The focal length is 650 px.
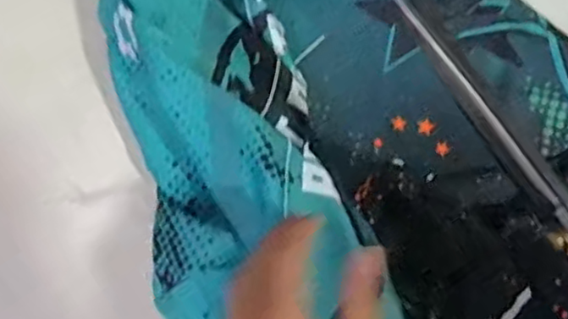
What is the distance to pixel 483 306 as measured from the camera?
0.446 m

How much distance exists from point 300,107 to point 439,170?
4.55 inches

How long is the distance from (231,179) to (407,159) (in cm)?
13.2

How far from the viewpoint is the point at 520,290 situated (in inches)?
17.27

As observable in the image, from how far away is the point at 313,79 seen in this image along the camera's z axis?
1.741ft

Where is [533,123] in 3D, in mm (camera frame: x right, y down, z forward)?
(197, -28, 492)

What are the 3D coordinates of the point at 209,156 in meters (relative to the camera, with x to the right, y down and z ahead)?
(-0.049, -0.003, 0.467)

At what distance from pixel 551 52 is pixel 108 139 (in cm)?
36.3

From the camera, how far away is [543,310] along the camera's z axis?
44.9 centimetres

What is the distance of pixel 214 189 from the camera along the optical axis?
1.537 feet

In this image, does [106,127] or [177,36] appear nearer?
[177,36]

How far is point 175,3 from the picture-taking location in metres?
0.500

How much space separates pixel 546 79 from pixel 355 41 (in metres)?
0.158

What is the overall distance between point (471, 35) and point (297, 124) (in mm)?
160

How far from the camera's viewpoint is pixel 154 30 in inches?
18.94

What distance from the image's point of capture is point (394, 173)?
18.79 inches

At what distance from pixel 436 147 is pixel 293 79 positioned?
0.401ft

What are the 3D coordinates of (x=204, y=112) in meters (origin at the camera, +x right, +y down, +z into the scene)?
(-0.053, -0.034, 0.462)

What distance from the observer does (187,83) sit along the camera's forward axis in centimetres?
46.1
